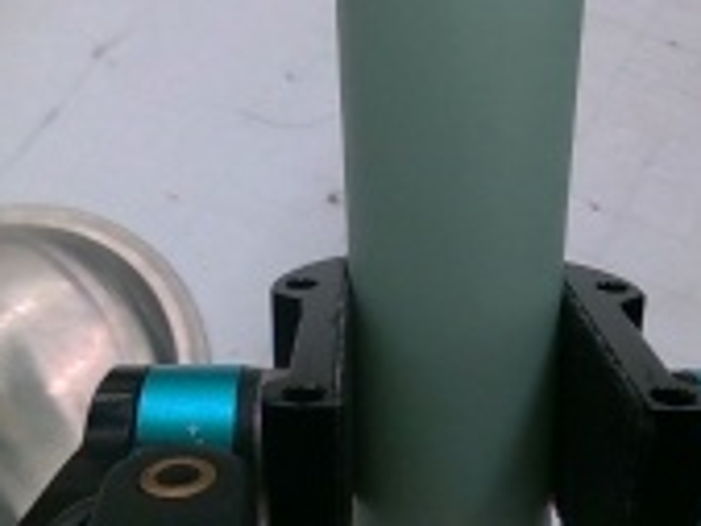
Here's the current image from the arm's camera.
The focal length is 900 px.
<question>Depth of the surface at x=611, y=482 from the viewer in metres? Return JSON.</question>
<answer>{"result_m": 0.080}</answer>
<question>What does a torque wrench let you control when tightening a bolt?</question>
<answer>How much twisting force is applied</answer>
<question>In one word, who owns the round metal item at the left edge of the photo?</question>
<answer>Unknown</answer>
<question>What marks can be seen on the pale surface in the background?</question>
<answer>Small dark specks and faint scratches</answer>
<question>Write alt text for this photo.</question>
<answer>A robot gripper's black jaws sit on either side of a smooth green cylinder, with part of a round metal dish at the left.</answer>
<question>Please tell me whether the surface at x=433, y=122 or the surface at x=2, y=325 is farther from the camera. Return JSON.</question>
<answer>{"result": "surface at x=2, y=325"}</answer>
